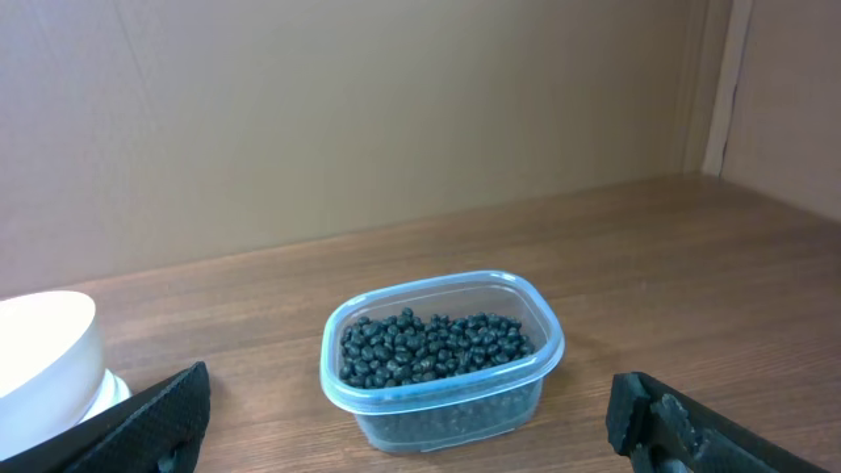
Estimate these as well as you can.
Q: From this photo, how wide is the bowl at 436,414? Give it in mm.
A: 155 millimeters.
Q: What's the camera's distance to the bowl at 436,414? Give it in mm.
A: 260 millimeters.
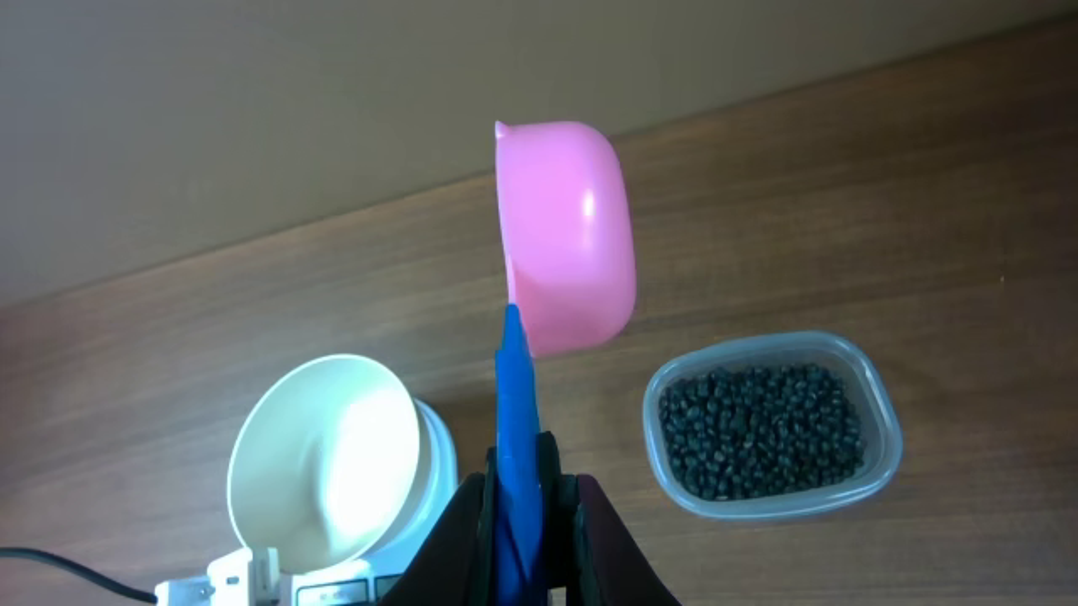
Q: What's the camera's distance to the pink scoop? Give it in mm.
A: 137 millimeters.
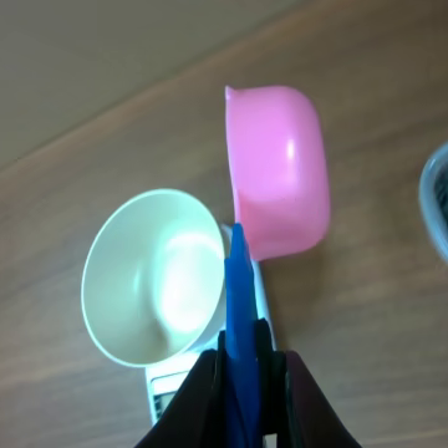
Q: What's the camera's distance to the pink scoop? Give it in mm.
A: 138 millimeters.
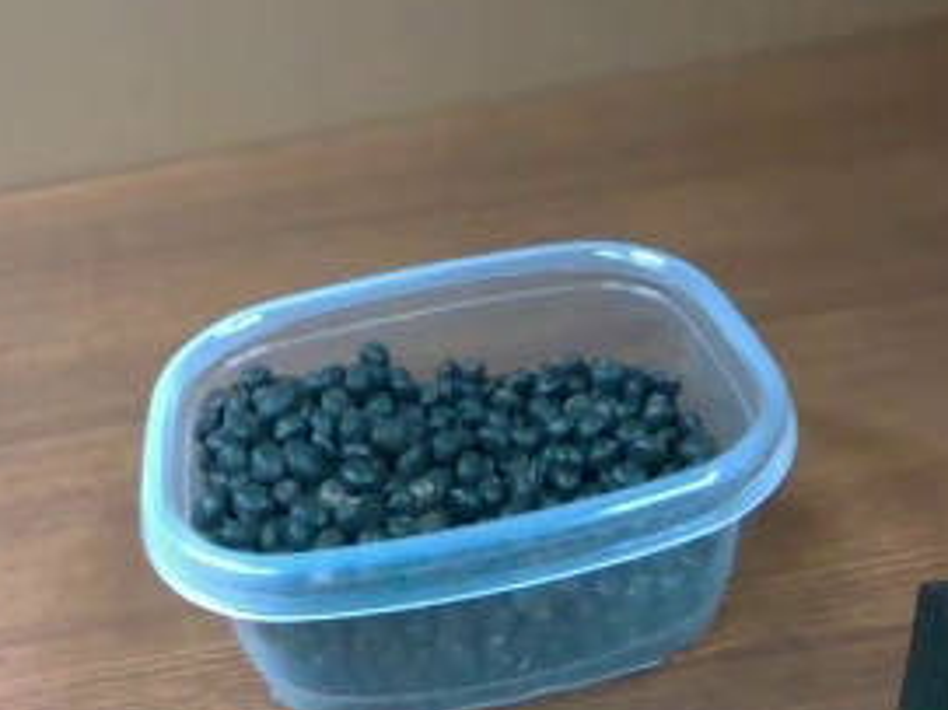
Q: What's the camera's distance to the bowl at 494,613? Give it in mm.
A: 260 millimeters.
